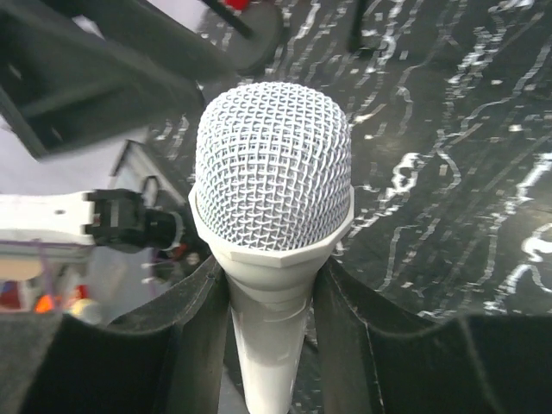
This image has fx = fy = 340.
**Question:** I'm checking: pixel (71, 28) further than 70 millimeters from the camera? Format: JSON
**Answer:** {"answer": true}

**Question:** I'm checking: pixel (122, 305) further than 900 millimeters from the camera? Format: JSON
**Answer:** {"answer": false}

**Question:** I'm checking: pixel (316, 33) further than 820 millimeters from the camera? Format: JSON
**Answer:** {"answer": false}

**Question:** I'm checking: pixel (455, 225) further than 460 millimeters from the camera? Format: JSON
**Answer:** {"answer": false}

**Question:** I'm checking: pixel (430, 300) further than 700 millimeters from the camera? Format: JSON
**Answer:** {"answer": false}

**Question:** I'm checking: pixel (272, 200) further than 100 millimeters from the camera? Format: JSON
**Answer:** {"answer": false}

